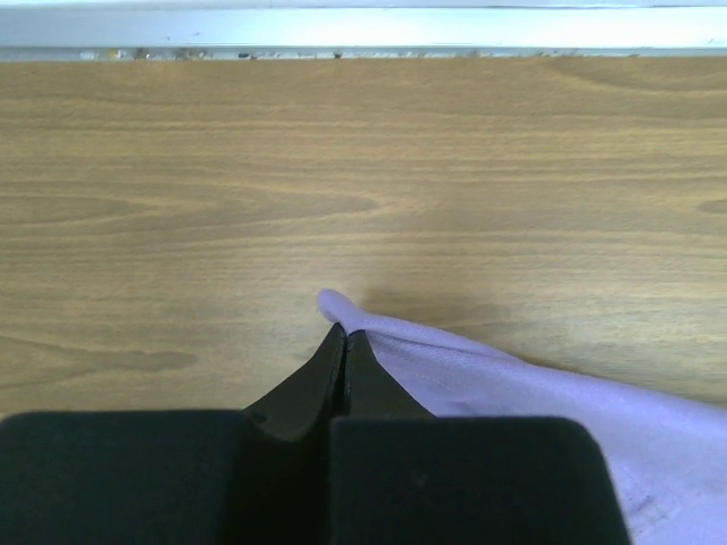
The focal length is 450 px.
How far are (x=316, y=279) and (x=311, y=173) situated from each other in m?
0.051

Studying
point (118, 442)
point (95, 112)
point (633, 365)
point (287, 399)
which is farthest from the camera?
point (95, 112)

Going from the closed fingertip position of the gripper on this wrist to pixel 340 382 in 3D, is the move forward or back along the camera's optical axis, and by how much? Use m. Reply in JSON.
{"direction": "back", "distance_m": 0.050}

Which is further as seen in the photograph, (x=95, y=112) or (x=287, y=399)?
(x=95, y=112)

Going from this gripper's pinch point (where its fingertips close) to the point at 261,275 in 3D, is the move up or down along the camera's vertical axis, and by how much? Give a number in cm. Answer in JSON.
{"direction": "up", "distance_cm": 2.0}

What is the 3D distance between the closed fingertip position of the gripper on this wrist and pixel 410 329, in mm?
58

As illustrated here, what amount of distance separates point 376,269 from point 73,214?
0.511 feet

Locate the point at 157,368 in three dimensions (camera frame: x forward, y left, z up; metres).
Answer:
(0.216, 0.102, -0.044)

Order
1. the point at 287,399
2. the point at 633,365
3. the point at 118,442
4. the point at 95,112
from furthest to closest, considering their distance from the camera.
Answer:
the point at 95,112 → the point at 633,365 → the point at 287,399 → the point at 118,442

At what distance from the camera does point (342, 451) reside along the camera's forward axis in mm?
32

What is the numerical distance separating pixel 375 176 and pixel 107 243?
0.137 meters

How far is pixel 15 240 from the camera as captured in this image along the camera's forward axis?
0.735ft

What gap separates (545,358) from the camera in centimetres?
20.3

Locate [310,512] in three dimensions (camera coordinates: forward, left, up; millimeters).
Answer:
(62, 8, -33)

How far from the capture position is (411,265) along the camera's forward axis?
0.685ft

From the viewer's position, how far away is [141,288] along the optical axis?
0.218 m

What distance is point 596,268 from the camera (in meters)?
0.203

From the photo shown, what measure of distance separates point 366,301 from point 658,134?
0.156m

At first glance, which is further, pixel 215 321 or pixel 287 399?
pixel 215 321

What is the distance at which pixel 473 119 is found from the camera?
21.0 cm

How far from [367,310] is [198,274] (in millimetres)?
84

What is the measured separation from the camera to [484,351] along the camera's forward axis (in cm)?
20.3

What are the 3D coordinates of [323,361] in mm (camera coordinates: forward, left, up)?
(107, 10, -20)

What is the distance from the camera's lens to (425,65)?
0.697ft

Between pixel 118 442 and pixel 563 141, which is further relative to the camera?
pixel 563 141

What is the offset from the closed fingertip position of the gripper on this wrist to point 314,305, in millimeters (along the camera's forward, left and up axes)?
(62, 18, 5)

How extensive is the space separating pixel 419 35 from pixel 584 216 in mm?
117
